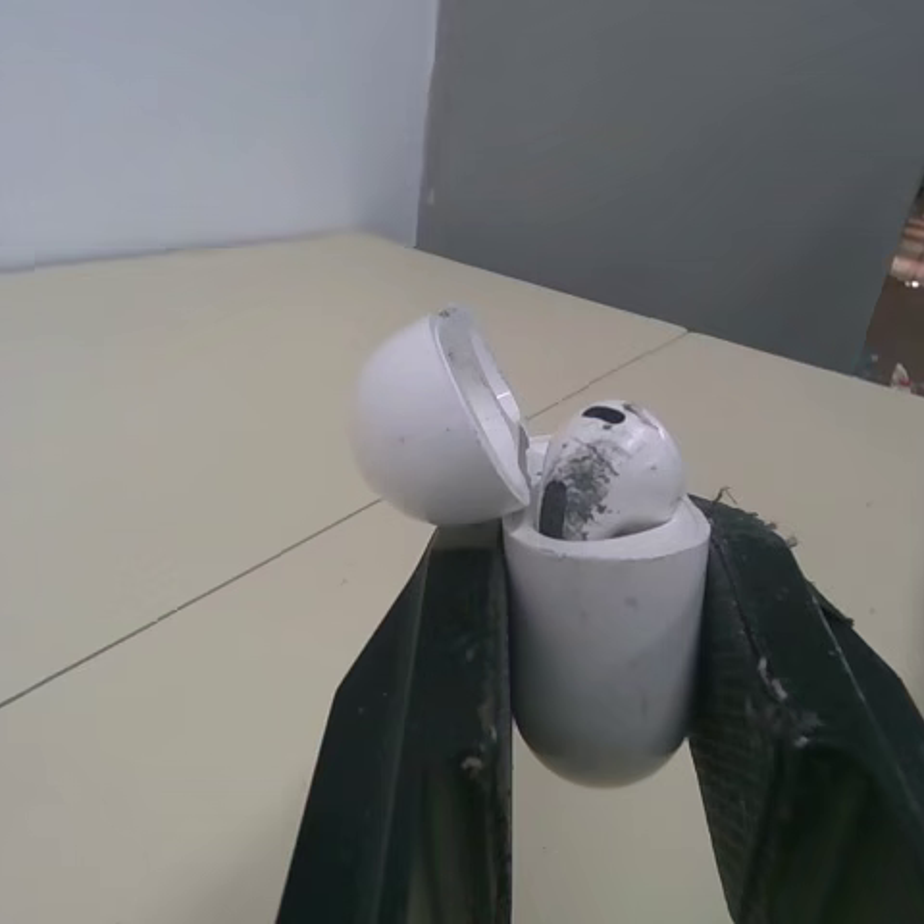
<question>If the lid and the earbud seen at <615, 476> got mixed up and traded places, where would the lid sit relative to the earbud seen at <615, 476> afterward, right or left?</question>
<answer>Right</answer>
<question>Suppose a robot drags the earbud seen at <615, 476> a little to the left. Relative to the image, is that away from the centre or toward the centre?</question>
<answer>Toward the centre</answer>
